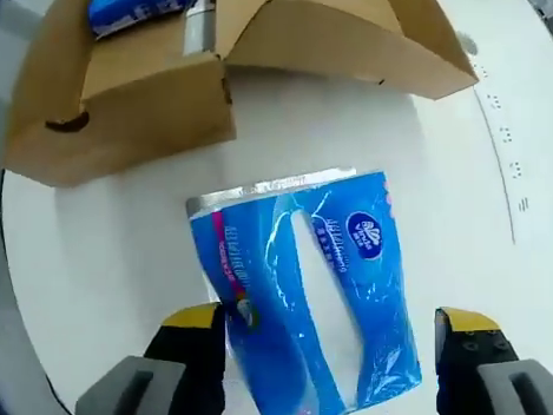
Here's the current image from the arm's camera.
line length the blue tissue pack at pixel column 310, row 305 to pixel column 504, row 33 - 20 inches
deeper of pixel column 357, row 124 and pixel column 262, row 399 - pixel column 357, row 124
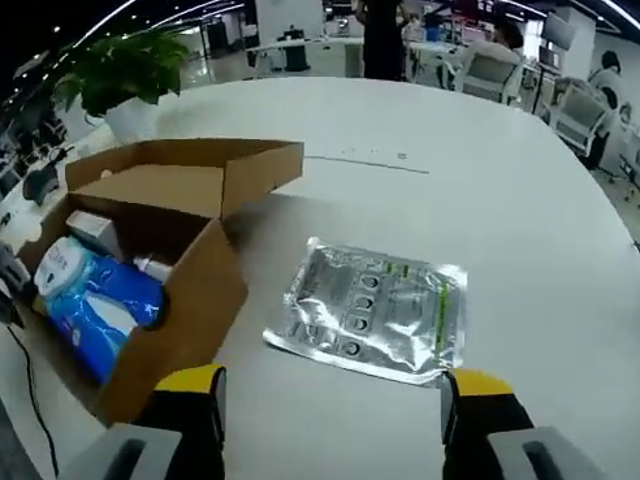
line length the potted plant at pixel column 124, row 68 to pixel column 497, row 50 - 87 inches
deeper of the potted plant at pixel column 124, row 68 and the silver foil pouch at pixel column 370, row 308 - the potted plant
